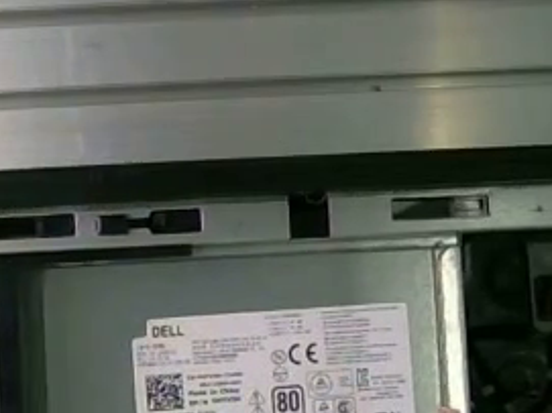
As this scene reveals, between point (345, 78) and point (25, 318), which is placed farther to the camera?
point (345, 78)

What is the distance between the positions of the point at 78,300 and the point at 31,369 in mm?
23

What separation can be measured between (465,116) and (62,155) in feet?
0.640

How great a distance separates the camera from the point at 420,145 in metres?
0.404

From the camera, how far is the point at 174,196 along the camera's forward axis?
8.39 inches

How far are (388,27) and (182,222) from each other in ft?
0.756

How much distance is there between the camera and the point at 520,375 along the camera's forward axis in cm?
37.8

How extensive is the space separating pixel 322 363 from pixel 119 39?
22.7cm

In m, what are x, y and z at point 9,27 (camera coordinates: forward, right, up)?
(0.384, -0.128, 0.086)

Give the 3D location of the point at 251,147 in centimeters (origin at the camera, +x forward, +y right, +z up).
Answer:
(39.2, -1.2, 2.8)

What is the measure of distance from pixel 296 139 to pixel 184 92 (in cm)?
5.8

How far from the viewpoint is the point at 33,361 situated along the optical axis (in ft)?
0.682

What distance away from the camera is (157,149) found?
0.386 meters

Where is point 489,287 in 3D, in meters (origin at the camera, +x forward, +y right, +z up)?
(0.389, 0.099, -0.039)

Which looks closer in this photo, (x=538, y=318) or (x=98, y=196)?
(x=98, y=196)

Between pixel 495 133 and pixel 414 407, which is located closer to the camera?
pixel 414 407

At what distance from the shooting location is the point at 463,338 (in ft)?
0.753

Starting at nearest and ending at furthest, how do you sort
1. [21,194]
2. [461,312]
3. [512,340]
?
[21,194]
[461,312]
[512,340]

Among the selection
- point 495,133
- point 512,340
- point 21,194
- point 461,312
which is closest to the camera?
point 21,194

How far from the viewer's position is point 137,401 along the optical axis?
214 millimetres

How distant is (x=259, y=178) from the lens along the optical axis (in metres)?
0.217

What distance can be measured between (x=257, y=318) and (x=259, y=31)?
0.699ft

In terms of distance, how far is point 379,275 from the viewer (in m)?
0.228
